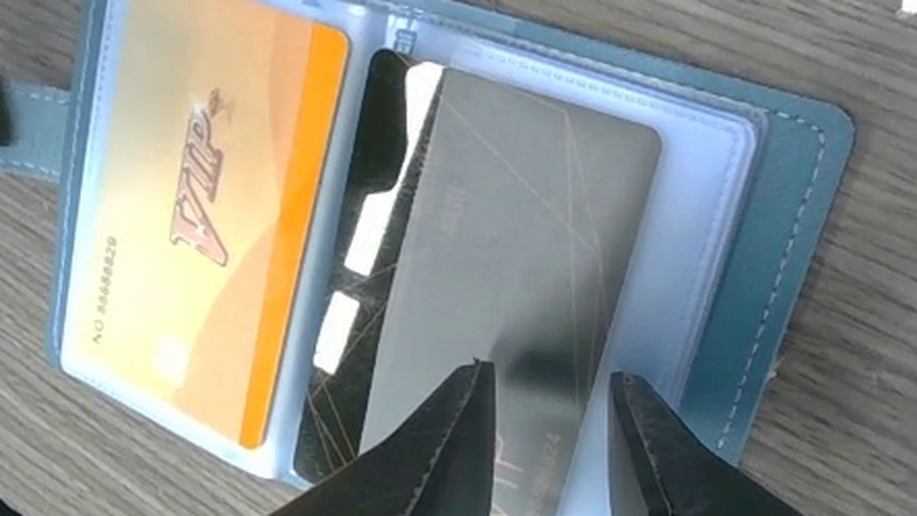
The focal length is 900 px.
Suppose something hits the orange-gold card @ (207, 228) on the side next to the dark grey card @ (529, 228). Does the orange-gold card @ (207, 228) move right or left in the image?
left
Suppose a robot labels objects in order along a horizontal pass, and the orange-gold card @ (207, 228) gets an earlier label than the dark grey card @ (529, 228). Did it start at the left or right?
left
